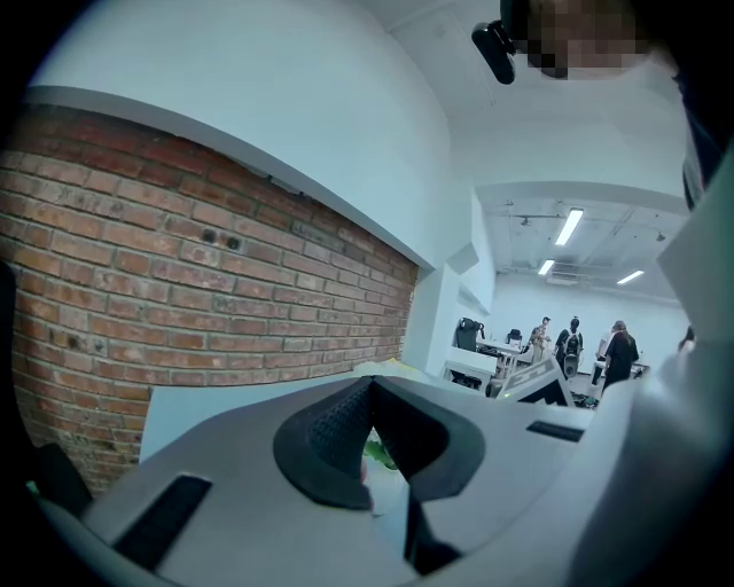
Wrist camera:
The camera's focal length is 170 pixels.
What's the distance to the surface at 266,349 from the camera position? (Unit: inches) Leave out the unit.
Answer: 20.2
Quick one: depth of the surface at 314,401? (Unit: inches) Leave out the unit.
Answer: 2.9
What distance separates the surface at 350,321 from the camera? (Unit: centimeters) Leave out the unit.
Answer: 78.4
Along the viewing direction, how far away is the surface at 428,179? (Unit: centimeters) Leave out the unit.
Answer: 94.4
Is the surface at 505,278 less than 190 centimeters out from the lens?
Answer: no
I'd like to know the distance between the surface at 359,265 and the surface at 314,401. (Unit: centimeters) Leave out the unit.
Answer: 73.9
